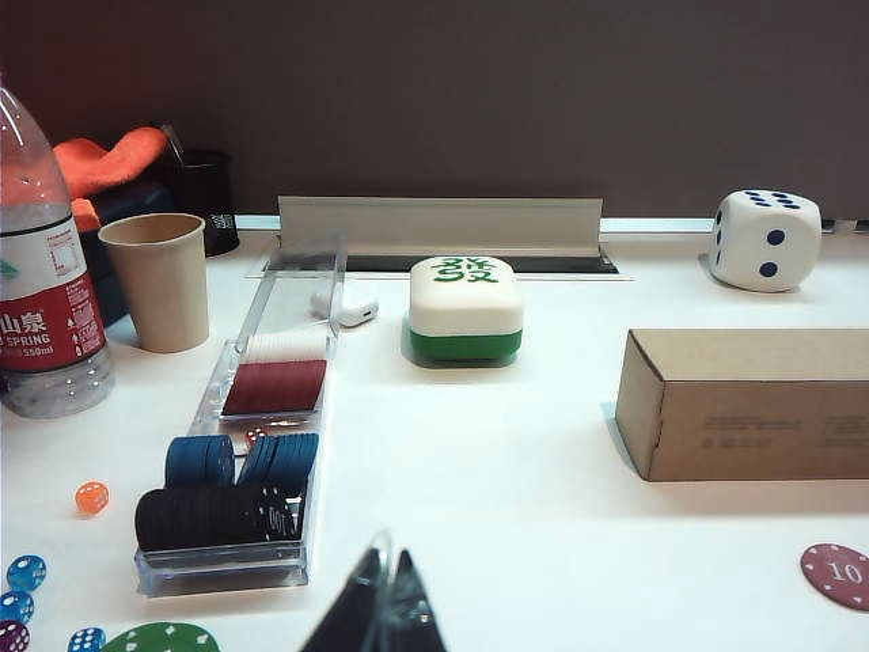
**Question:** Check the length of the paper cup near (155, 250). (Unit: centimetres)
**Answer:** 10.9

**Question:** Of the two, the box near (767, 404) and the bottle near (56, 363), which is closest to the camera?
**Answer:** box

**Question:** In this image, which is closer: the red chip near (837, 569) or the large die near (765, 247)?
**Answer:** red chip

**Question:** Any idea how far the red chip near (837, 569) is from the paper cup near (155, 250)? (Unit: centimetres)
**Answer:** 45.5

